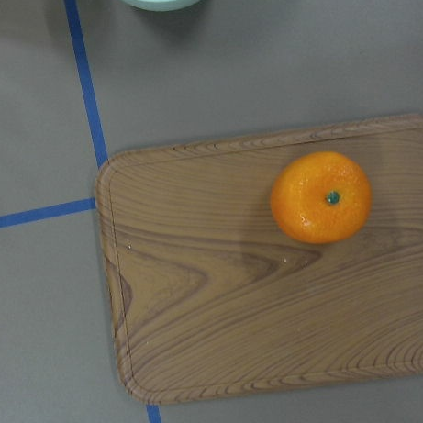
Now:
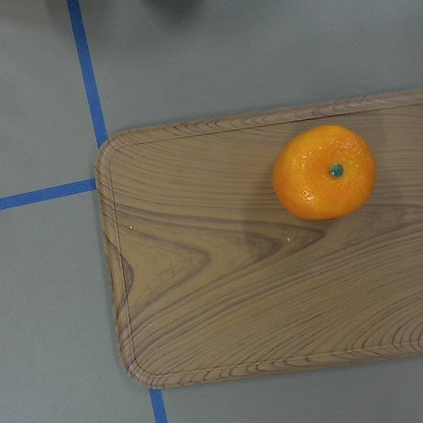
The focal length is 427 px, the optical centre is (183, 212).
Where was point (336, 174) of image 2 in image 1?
[332, 201]
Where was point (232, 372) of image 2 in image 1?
[228, 390]
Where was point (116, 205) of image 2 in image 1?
[115, 224]
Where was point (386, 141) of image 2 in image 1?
[383, 165]
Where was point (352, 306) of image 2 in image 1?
[347, 326]
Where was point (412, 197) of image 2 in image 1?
[407, 220]
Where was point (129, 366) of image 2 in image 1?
[127, 383]
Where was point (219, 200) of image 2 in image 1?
[217, 221]
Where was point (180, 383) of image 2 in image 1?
[177, 399]
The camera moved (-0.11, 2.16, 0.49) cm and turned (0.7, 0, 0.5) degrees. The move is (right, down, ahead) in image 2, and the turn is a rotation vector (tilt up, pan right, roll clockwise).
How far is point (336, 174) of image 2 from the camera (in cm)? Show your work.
In image 1: (332, 201)
Lens distortion: small
Without the rotation = (332, 201) rotated by (-0.7, 0, -0.5) degrees = (332, 205)
Shift in y = 205 - 174 = 31 px
Pixels from centre = 205 - 212 = -7 px
Depth = (focal length × move down - pixels from centre × move ahead) / shift = (427 × 2.16 - (-7) × 0.49) / 31 = (922.32 - (-3.43)) / 31 = 925.75 / 31 = 29.9 cm
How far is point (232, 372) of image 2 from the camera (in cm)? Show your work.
In image 1: (228, 390)
Lens distortion: small
Without the rotation = (228, 390) rotated by (-0.7, 0, -0.5) degrees = (230, 396)
Shift in y = 396 - 372 = 24 px
Pixels from centre = 396 - 212 = 184 px
Depth = (focal length × move down - pixels from centre × move ahead) / shift = (427 × 2.16 - 184 × 0.49) / 24 = (922.32 - 90.16) / 24 = 832.16 / 24 = 34.7 cm
